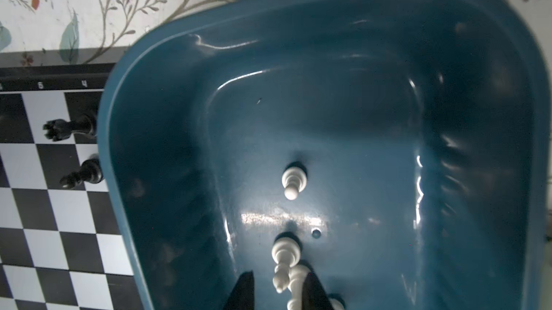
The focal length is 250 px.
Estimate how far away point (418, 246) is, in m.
0.157
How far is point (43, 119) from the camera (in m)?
0.162
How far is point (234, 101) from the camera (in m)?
0.152
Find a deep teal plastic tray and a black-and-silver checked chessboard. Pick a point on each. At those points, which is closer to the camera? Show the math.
Deep teal plastic tray: at (377, 76), depth ≈ 13.7 cm
Black-and-silver checked chessboard: at (37, 274), depth ≈ 19.7 cm
Compare the depths: 13.7 < 19.7
Closer to the camera: deep teal plastic tray
